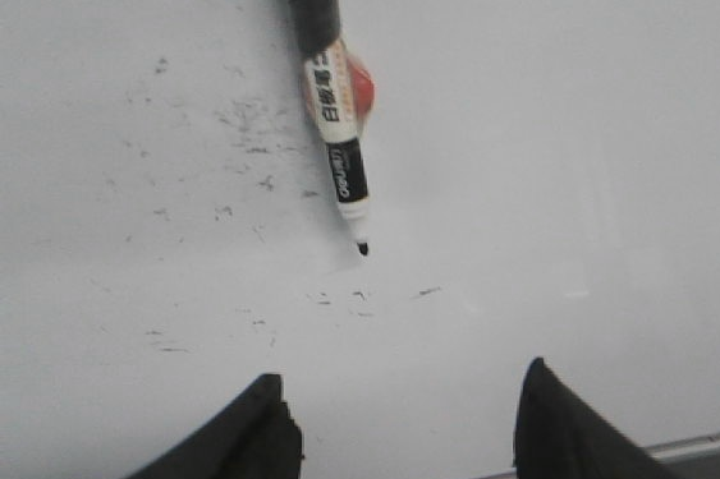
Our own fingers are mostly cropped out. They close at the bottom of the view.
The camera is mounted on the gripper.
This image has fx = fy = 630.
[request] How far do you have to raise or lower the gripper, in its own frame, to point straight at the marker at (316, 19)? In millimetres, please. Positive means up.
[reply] +79
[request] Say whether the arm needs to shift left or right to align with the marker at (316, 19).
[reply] left
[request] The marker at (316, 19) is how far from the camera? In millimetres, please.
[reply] 231
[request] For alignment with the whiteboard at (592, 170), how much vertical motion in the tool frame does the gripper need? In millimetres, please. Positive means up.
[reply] +14
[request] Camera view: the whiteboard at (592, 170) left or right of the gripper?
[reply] right
